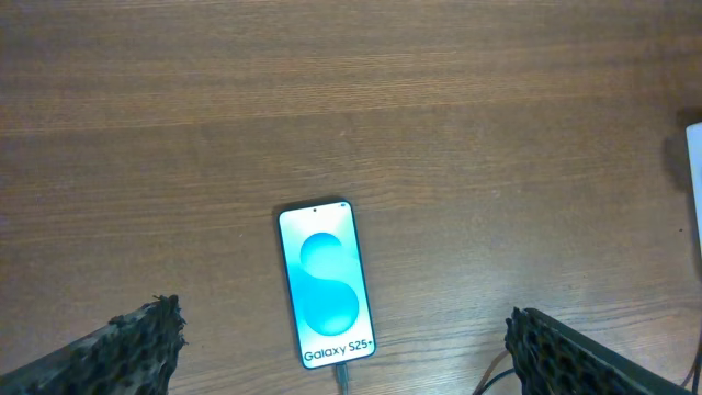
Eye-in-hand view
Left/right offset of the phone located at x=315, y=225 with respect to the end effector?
left: 3.5 centimetres
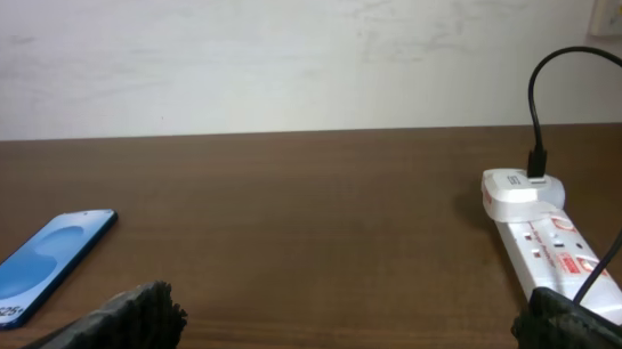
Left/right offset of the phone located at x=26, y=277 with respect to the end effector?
left: 30.5 centimetres
